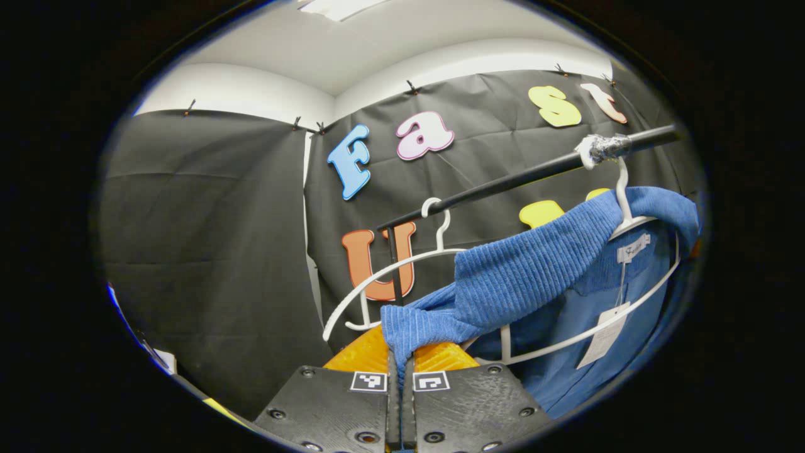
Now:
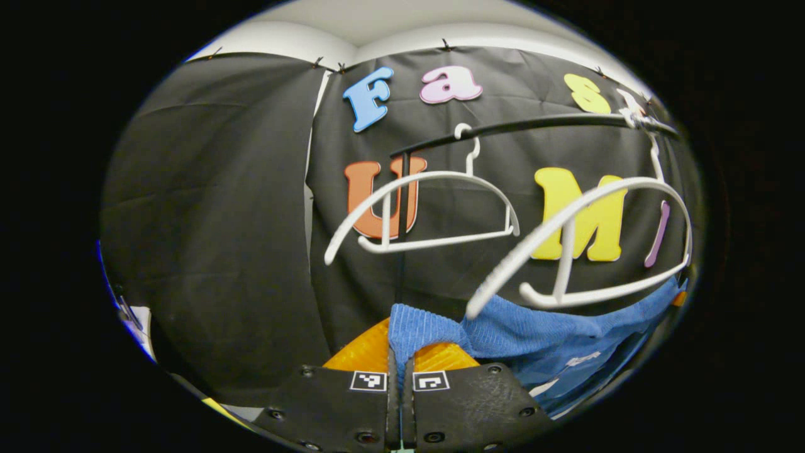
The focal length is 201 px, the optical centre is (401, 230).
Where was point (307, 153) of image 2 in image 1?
[304, 223]
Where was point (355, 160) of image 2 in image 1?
[349, 229]
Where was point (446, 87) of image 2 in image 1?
[420, 138]
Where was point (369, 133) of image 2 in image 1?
[358, 200]
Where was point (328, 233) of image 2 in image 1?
[336, 299]
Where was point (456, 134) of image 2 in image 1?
[423, 213]
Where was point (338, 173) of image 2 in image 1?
[336, 243]
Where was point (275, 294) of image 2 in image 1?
[294, 356]
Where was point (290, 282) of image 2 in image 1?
[307, 345]
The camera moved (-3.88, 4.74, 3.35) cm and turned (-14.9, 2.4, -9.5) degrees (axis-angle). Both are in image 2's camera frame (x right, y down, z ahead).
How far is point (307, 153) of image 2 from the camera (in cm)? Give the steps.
Same point in image 1: (304, 223)
Lens distortion: too large to triangulate
Depth by eye ~ 66.7 cm
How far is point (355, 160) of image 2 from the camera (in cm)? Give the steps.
Same point in image 1: (349, 229)
Lens distortion: too large to triangulate
Depth by eye ~ 65.7 cm
